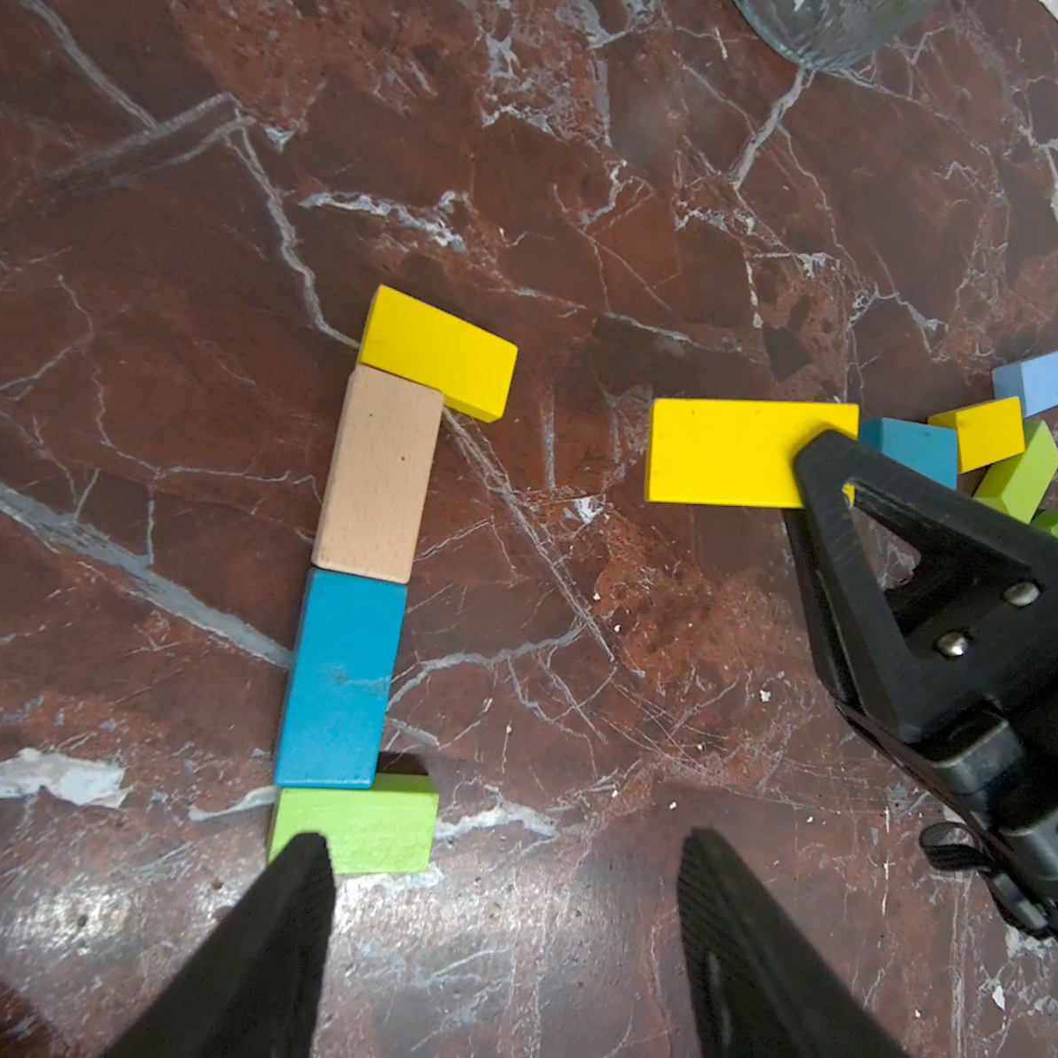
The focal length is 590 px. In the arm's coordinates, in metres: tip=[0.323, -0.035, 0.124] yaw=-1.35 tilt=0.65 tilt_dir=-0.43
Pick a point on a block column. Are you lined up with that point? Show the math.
Block column: at (345, 678)
Where the gripper would land, going straight down: (373, 712)
Gap right in the picture ≈ -0.008 m
Gap up in the picture ≈ 0.011 m
Picture right, in the arm's axes = (cos(yaw), sin(yaw)) = (cos(-1.35), sin(-1.35)) = (0.219, -0.976)
Picture up, in the arm's axes = (-sin(yaw), cos(yaw)) = (0.976, 0.219)
Move = gap right × picture right + gap up × picture up = -0.008 × (0.219, -0.976) + 0.011 × (0.976, 0.219) = (0.009, 0.010) m
Target = tip + move = (0.323, -0.035) + (0.009, 0.010) = (0.332, -0.025) m
Distance to move = √(0.009² + 0.010²) = 0.013 m
Lined up (within 0.02 m)? 0.013 < 0.02, so yes
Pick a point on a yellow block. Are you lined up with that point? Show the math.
Yellow block: at (716, 455)
Where the gripper would land, going straight down: (373, 712)
Gap right in the picture ≈ 0.093 m
Gap up in the picture ≈ 0.073 m
Picture right, in the arm's axes = (cos(yaw), sin(yaw)) = (cos(-1.35), sin(-1.35)) = (0.219, -0.976)
Picture up, in the arm's axes = (-sin(yaw), cos(yaw)) = (0.976, 0.219)
Move = gap right × picture right + gap up × picture up = 0.093 × (0.219, -0.976) + 0.073 × (0.976, 0.219) = (0.092, -0.075) m
Target = tip + move = (0.323, -0.035) + (0.092, -0.075) = (0.415, -0.110) m
Distance to move = √(0.092² + (-0.075)²) = 0.119 m
Lined up (within 0.02 m)? 0.119 ≥ 0.02, so no
